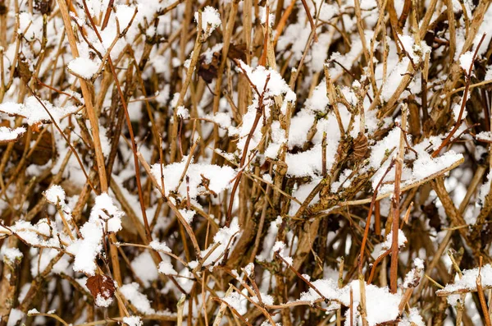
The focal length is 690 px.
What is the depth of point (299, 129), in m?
0.591
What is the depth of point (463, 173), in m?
0.787
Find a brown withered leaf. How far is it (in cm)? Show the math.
Position in the image: (216, 60)
Edge pixels: (198, 74), (245, 45)
Size in the image = sqrt((245 - 198)^2 + (74 - 45)^2) = 55 px
Actual size ≈ 5.0 cm
Depth = focal length * actual size / size in the image = 690 * 5.0 / 55 = 62.7 cm
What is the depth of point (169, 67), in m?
0.799
